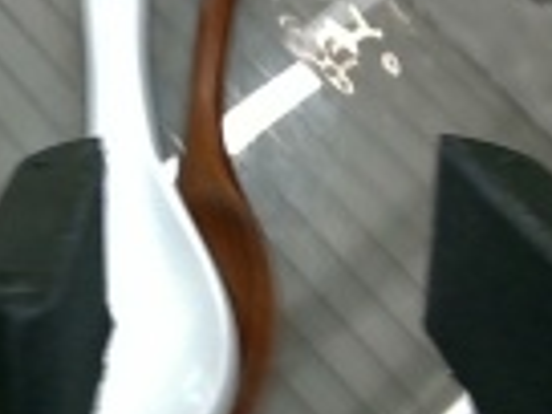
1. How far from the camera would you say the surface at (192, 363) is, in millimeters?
~198 mm
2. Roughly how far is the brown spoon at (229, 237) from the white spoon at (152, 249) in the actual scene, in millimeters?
~19 mm
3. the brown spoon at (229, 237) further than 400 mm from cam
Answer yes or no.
no
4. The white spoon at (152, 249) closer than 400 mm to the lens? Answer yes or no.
yes
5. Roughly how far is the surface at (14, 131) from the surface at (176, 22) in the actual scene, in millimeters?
~52 mm
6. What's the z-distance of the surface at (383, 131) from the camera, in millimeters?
~231 mm
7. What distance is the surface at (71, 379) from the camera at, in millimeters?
~80 mm
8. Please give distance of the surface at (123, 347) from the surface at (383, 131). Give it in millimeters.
~87 mm
